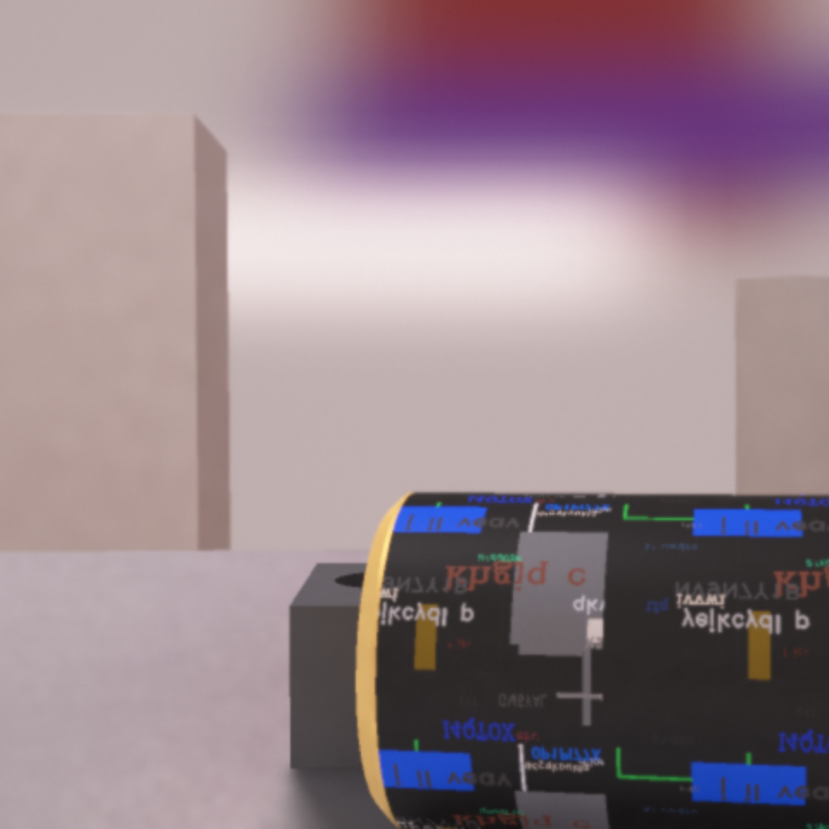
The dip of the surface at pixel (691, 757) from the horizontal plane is 73 degrees.
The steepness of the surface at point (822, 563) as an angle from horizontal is 45 degrees.
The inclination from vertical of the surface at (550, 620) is 24 degrees.
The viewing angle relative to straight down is 89 degrees.
